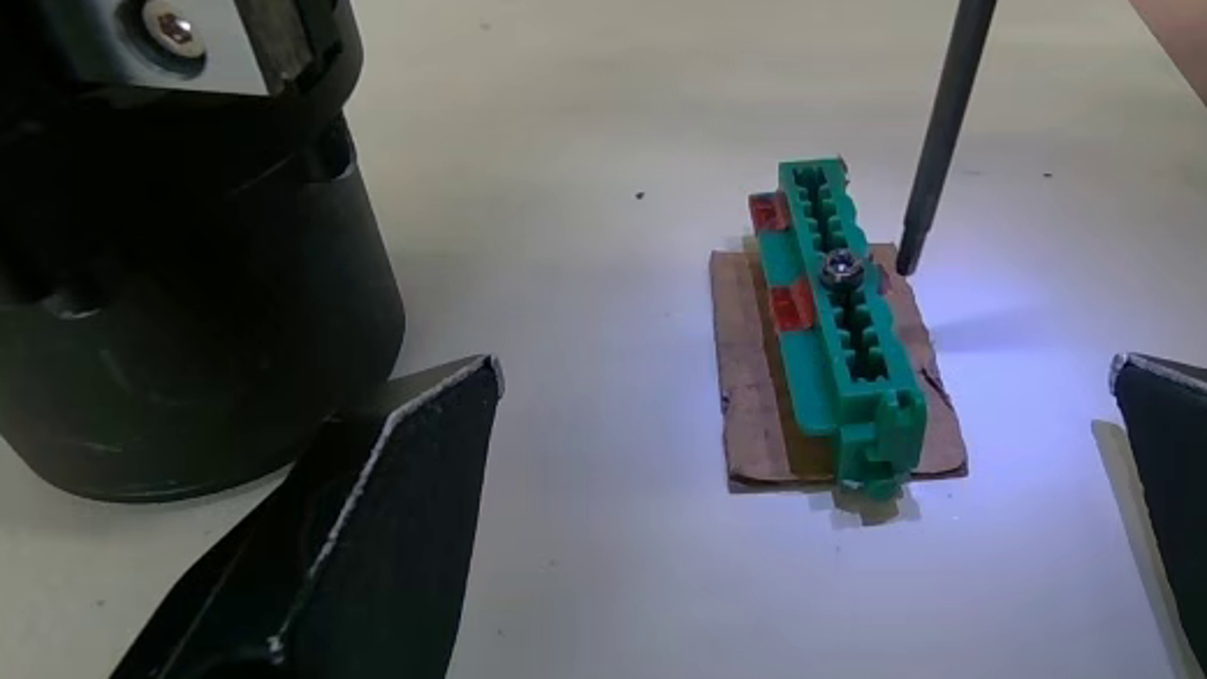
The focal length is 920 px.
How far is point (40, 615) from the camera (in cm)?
9.3
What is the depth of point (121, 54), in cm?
6.4
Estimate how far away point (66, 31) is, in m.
0.063
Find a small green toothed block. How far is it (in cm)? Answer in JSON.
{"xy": [849, 371], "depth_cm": 10.0}
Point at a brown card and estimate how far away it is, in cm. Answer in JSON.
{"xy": [767, 453], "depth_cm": 10.6}
